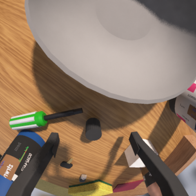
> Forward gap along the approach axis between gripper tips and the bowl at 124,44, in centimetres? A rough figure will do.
2 cm
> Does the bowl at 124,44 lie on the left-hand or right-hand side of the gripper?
right
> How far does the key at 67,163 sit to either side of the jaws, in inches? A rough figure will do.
2 in left
